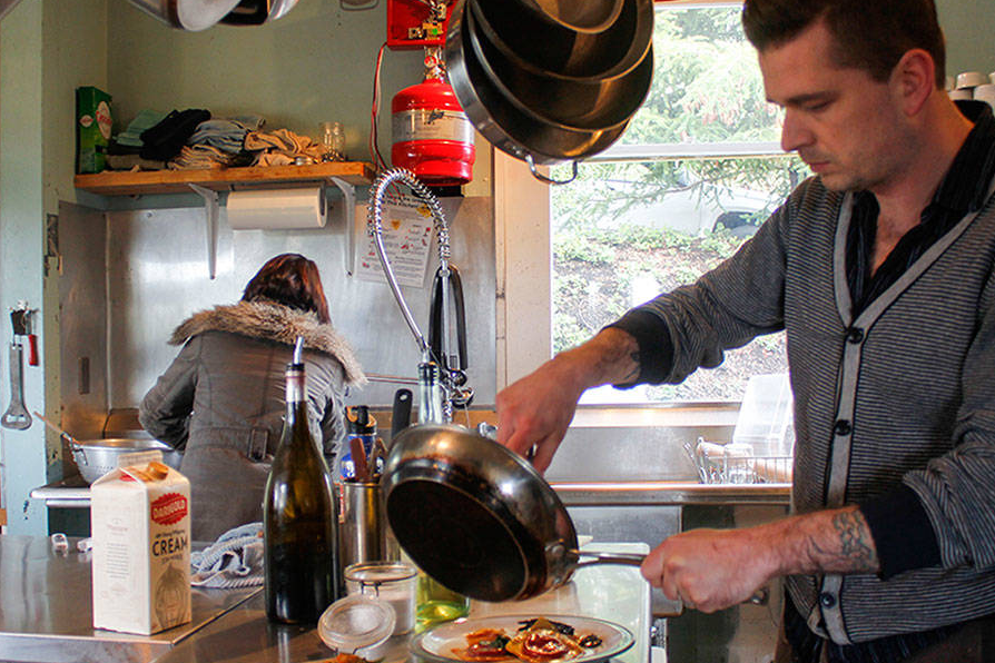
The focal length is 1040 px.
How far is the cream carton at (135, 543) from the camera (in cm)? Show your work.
Edge pixels: (142, 453), (144, 636)
Real size ~ 25.8 cm
Size in the image = sqrt((144 - 142)**2 + (636 - 453)**2) = 183 px
Distance = focal length * real size / size in the image = 1040 * 25.8 / 183 = 146.6 cm
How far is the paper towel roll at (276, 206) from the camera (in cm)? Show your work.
Edge pixels: (227, 212), (326, 207)
Real size ~ 36.7 cm
Size in the image = sqrt((326 - 227)**2 + (212 - 207)**2) = 99 px
Distance = focal length * real size / size in the image = 1040 * 36.7 / 99 = 385.5 cm
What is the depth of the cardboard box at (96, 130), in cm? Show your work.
Edge pixels: (93, 86), (95, 173)
Real size ~ 33.1 cm
Size in the image = sqrt((95 - 93)**2 + (173 - 86)**2) = 87 px
Distance = focal length * real size / size in the image = 1040 * 33.1 / 87 = 395.7 cm
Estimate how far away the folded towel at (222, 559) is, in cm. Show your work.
Edge pixels: (190, 555), (264, 555)
Real size ~ 13.0 cm
Size in the image = 264 - 190 = 74 px
Distance = focal length * real size / size in the image = 1040 * 13.0 / 74 = 182.7 cm
